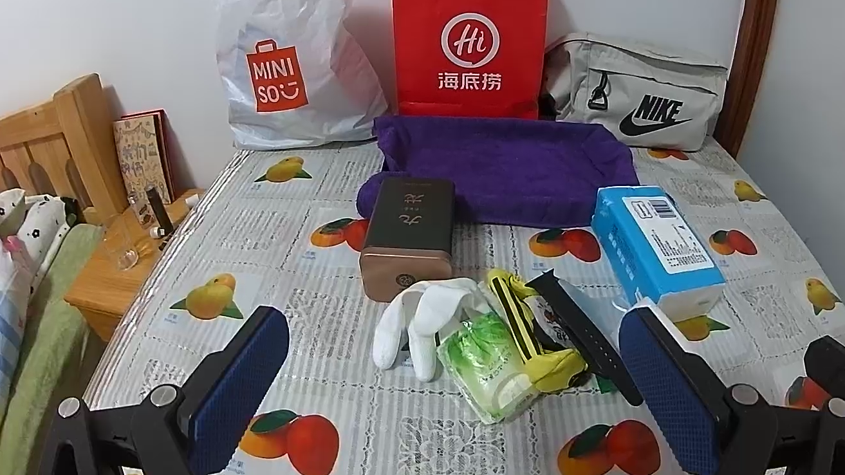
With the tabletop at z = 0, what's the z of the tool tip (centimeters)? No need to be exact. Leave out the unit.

19

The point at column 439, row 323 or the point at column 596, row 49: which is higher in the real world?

point at column 596, row 49

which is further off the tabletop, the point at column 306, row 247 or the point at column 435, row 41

point at column 435, row 41

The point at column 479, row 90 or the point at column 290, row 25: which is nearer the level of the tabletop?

point at column 479, row 90

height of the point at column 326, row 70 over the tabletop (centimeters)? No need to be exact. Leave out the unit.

14

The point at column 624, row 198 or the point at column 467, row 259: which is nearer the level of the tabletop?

point at column 467, row 259

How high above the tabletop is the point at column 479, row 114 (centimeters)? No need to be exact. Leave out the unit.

4

